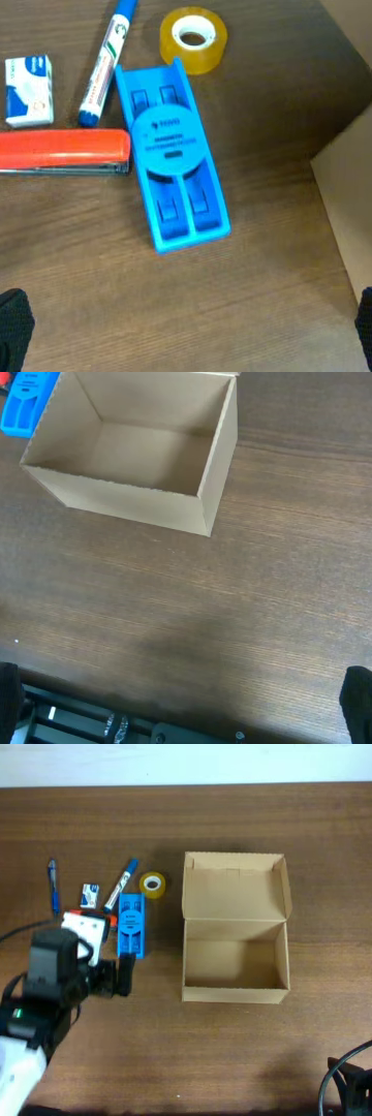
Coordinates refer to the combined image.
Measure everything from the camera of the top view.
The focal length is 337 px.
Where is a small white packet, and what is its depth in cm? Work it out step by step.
Location: (29, 90)
Opposite edges: (6, 92), (52, 90)
Apparent size = √((52 - 6)² + (92 - 90)²) = 46 px
Physical size ≈ 3.2 cm
Depth = focal length × physical size / apparent size = 337 × 3.2 / 46 = 23.4 cm
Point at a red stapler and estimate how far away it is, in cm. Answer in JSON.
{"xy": [50, 152], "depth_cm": 21.1}
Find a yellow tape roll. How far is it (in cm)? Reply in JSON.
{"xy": [193, 38], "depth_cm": 29.3}
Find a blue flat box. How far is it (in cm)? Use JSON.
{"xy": [176, 155], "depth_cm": 23.1}
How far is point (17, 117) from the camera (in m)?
0.237
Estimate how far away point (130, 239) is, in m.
0.237
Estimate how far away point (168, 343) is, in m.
0.219
